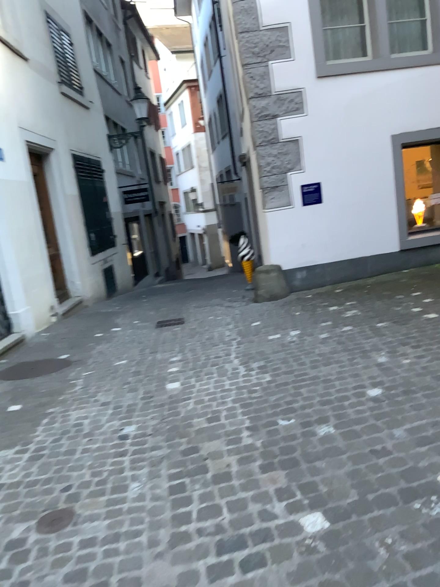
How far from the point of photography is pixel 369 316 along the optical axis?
15.2 feet

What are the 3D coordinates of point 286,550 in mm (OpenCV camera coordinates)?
(241, 940, 1742)

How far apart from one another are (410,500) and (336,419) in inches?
31.0

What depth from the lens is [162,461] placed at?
2.56 metres

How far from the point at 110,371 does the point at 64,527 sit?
90.9 inches

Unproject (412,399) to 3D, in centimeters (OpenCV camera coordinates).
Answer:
(106, 62, 268)

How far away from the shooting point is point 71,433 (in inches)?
122

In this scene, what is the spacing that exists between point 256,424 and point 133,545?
1.06 meters

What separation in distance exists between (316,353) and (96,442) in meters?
1.82

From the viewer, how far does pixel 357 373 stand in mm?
3246

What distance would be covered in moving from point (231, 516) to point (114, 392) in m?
1.99

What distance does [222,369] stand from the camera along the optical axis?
12.9 feet

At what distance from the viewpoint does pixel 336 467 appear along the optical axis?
86.3 inches

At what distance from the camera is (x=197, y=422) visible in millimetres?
2979

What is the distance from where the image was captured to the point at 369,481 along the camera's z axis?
204 centimetres

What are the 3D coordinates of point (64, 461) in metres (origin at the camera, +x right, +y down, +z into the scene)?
(-0.86, 0.97, 2.72)

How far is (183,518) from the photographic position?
80.5 inches
